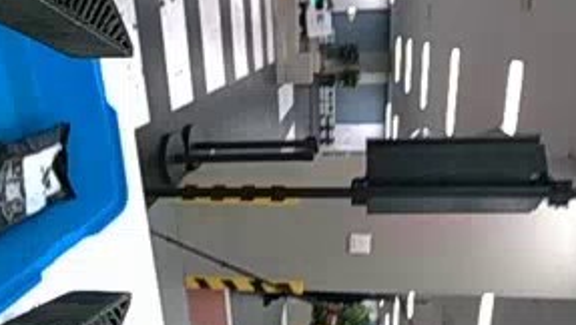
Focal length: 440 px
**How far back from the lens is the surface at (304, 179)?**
Around 279cm

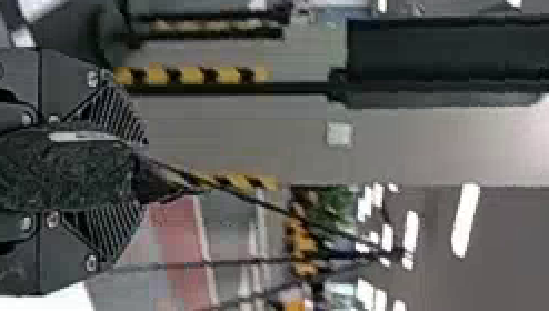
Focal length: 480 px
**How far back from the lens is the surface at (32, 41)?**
Around 190cm

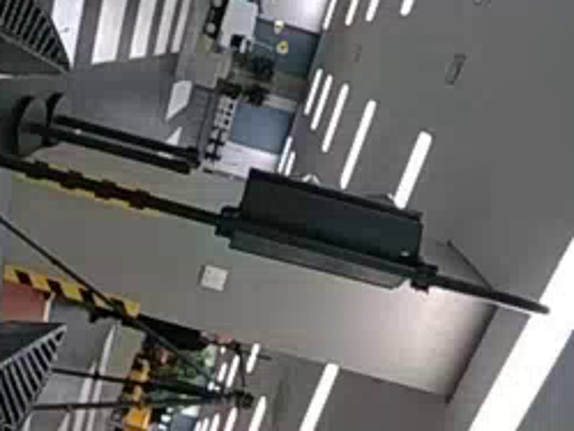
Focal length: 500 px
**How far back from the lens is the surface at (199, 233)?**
Around 267cm

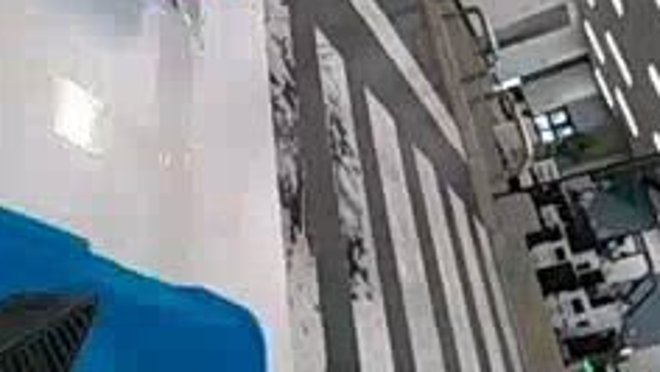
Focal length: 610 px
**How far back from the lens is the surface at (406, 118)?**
Around 492cm

